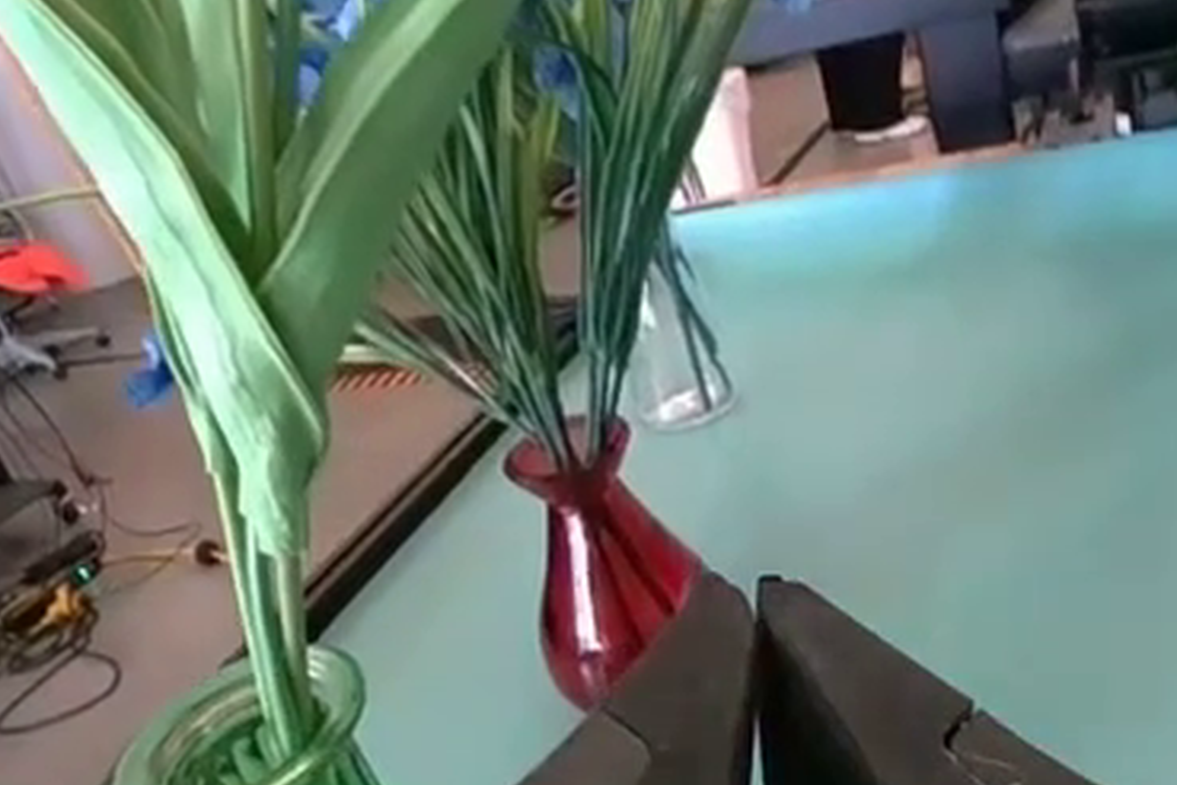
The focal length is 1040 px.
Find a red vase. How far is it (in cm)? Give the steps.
Position in the image: (620, 563)
Edges: (545, 571), (680, 543)
Size in the image = sqrt((680 - 545)^2 + (571 - 543)^2) = 138 px
True size: about 4.8 cm
Depth = focal length * true size / size in the image = 1040 * 4.8 / 138 = 36.2 cm
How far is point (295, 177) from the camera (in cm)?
15.6
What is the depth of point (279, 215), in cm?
15.6
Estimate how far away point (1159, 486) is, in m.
0.387
